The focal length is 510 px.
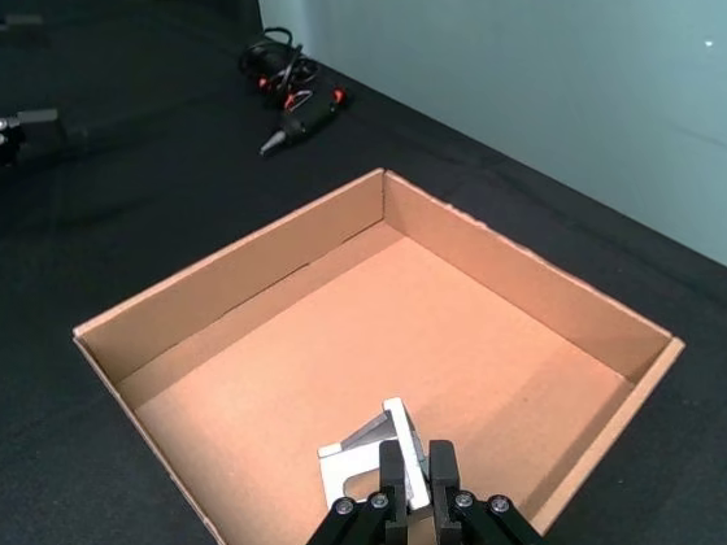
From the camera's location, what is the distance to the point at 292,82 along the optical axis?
0.444 meters

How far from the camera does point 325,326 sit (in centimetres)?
28.8

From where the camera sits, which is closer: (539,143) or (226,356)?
(226,356)

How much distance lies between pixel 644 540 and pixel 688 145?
50.0cm

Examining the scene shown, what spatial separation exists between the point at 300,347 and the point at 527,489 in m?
0.132

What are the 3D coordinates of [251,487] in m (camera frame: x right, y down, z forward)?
(-0.049, 0.094, 0.223)

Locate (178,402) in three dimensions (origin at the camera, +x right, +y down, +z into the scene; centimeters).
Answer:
(-9.1, 6.4, 25.3)

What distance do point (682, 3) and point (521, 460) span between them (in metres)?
0.514

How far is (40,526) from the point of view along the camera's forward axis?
213 mm

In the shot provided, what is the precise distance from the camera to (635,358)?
0.838ft

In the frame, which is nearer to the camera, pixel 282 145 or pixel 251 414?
pixel 251 414

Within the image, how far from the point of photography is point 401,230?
34.6 cm

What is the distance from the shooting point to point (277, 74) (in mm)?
447

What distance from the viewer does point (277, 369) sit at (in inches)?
10.55

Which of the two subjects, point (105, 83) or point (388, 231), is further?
point (105, 83)

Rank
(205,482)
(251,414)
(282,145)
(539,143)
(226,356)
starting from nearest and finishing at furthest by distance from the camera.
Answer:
(205,482)
(251,414)
(226,356)
(282,145)
(539,143)

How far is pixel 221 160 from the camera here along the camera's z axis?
416mm

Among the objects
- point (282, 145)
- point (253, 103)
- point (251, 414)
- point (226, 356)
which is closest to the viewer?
point (251, 414)

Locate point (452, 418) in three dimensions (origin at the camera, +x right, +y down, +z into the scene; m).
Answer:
(0.043, 0.071, 0.247)

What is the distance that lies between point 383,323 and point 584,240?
0.519 feet

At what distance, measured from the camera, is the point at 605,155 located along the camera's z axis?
2.111ft

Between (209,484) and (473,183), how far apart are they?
0.277m

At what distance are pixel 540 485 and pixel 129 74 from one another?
53.7 cm
